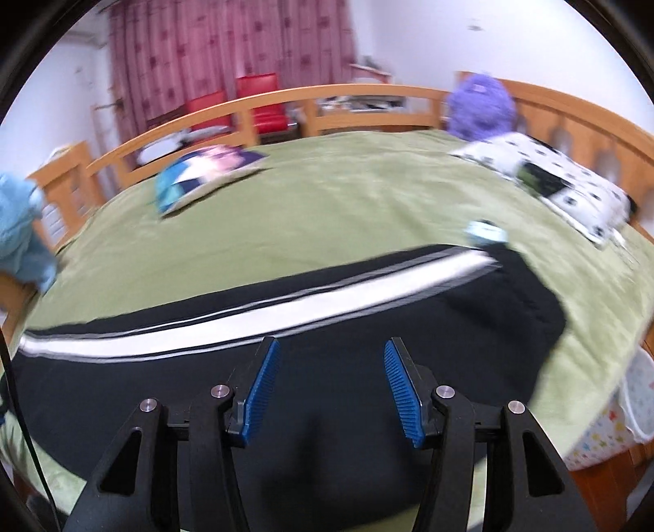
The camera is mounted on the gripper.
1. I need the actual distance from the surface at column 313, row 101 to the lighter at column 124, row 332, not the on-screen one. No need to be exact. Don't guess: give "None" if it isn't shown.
None
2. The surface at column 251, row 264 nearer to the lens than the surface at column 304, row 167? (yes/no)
Yes
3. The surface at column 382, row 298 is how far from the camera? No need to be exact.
256 mm
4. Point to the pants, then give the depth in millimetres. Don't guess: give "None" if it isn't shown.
column 285, row 368, 215 mm
